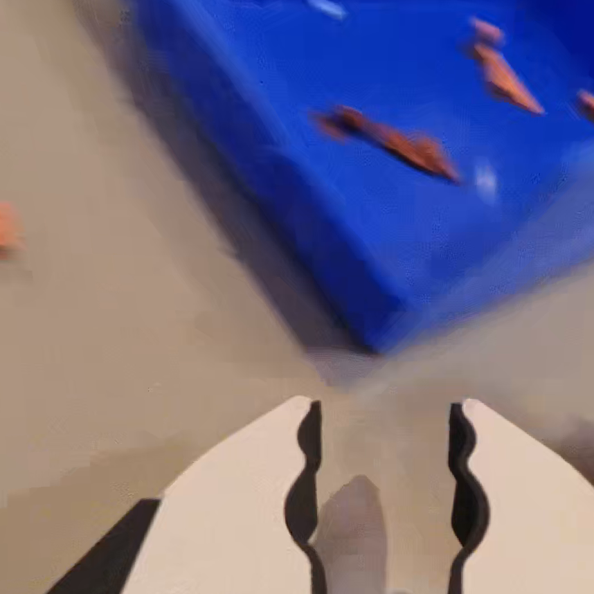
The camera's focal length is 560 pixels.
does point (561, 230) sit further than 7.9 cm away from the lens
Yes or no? Yes.
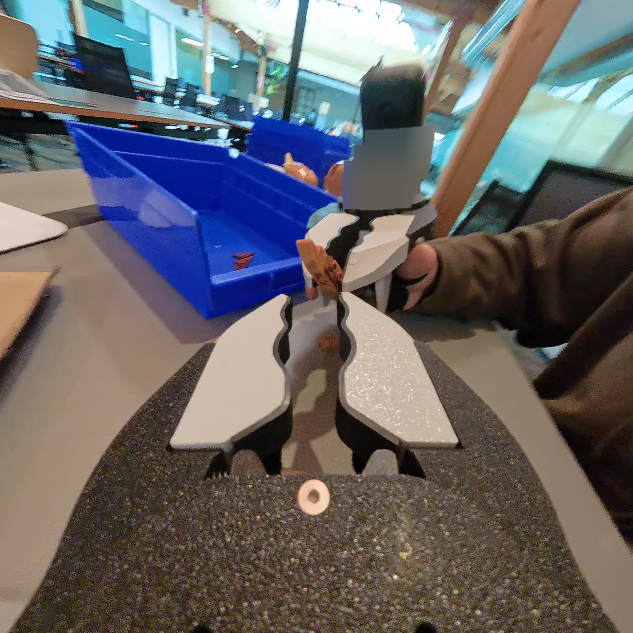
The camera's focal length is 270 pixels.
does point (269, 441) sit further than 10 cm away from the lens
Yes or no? No.
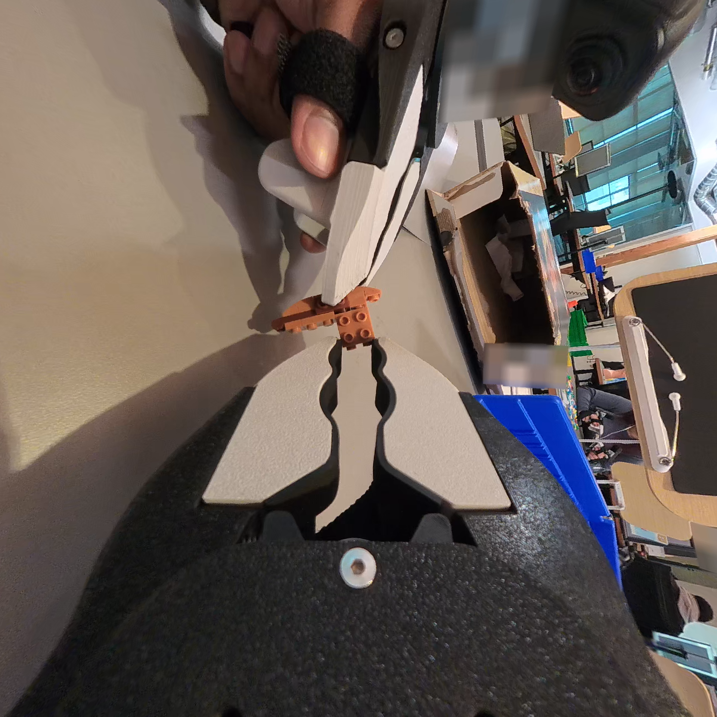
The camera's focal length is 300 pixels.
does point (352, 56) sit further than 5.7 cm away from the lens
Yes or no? Yes.
